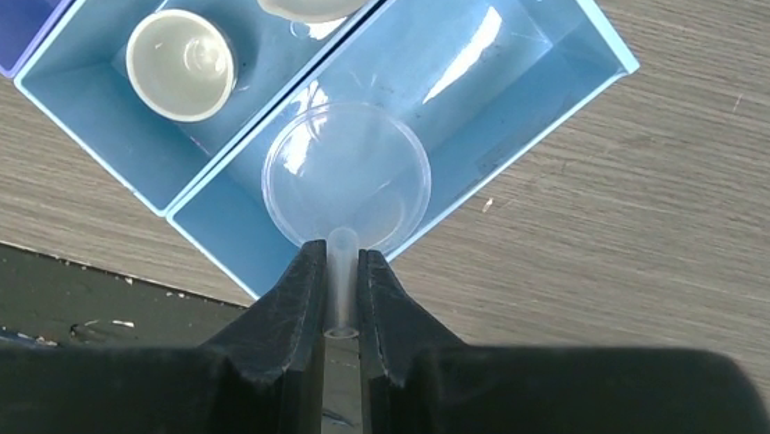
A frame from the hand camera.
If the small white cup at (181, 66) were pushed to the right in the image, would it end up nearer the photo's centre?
yes
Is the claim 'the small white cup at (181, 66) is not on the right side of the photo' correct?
yes
